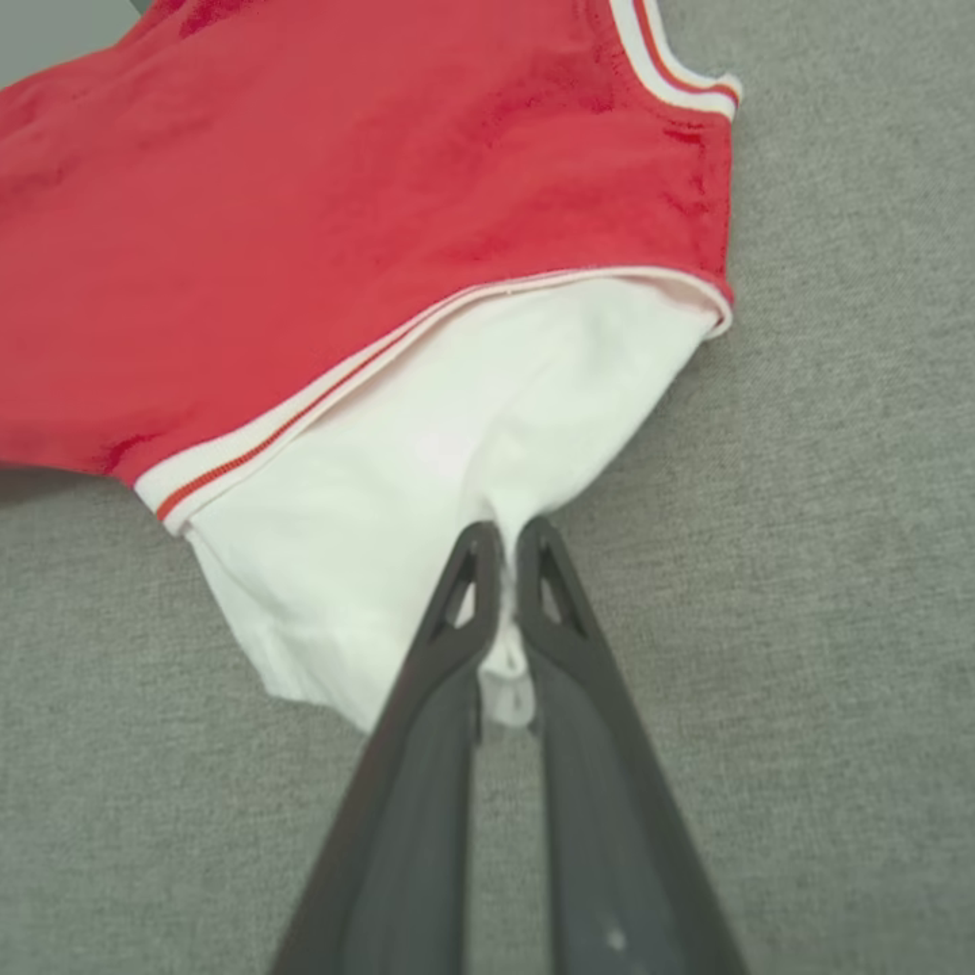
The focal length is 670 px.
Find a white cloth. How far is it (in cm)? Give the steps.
Location: (406, 482)
Opposite edges: (250, 657), (589, 280)
Size in the image = sqrt((589 - 250)^2 + (657 - 280)^2) = 507 px
Physical size: about 11.8 cm
Distance = focal length * physical size / size in the image = 670 * 11.8 / 507 = 15.6 cm
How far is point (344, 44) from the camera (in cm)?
23.0
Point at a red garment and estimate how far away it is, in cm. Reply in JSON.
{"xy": [106, 268], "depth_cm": 21.4}
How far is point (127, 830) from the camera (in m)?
0.17
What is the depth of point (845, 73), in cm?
20.2
